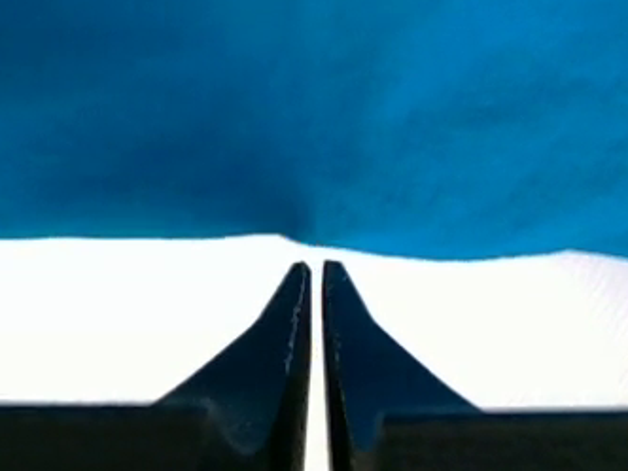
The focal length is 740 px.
- Farther one, the point at (532, 150) or the point at (492, 301)?
1. the point at (492, 301)
2. the point at (532, 150)
- 1. the point at (492, 301)
- Which one is less deep in the scene, the point at (581, 384) or the point at (129, 396)?
1. the point at (129, 396)
2. the point at (581, 384)
- 1. the point at (129, 396)
- does the point at (574, 358) sit further than 20 inches away from the lens
1. No
2. Yes
- 1. No
- So how far away from us is the point at (600, 350) in this picture?
1. 3.9 inches
2. 2.4 inches
3. 9.8 inches
4. 6.2 inches
- 3. 9.8 inches
- Find the distance between the point at (496, 173) and the camera.
1. 1.9 inches
2. 4.6 inches
3. 7.0 inches
4. 3.0 inches
- 3. 7.0 inches
- Distance, the point at (496, 173) to the point at (129, 396)?
1. 6.4 inches
2. 3.2 inches
3. 8.9 inches
4. 4.5 inches
- 4. 4.5 inches
- I need the actual distance from the point at (574, 358) to the point at (600, 350), not the on-screen one.
- 0.4 inches
